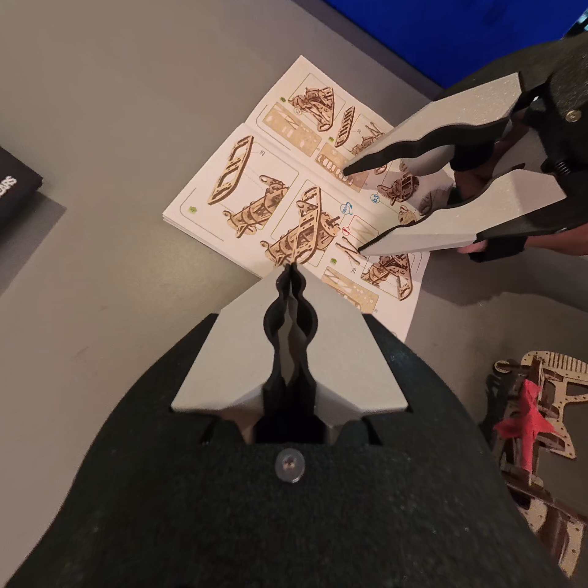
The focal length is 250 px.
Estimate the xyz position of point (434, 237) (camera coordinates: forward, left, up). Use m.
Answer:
(0.146, -0.083, 0.034)

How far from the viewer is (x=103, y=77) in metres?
0.147

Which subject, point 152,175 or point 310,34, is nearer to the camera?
point 152,175

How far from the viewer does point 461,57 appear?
22.5 centimetres

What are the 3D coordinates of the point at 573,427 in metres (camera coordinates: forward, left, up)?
(0.196, -0.221, -0.106)

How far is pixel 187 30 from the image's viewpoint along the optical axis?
17.4cm

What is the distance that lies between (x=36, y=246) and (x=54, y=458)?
0.095 meters

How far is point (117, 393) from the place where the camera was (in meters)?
0.114

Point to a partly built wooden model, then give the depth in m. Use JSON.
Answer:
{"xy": [562, 436], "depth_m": 0.140}

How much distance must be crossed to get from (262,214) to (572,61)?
0.574 ft

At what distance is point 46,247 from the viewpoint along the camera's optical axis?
11.9 cm

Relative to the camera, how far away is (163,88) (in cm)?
15.8

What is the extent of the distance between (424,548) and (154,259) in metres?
0.146

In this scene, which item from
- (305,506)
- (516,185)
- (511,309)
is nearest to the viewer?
(305,506)

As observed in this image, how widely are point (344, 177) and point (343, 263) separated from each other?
0.069m

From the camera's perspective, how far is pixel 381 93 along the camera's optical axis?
0.221 metres

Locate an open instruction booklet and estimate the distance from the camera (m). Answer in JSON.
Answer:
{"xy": [254, 178], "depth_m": 0.162}

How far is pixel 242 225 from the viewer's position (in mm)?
152

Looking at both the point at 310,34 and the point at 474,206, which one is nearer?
the point at 474,206
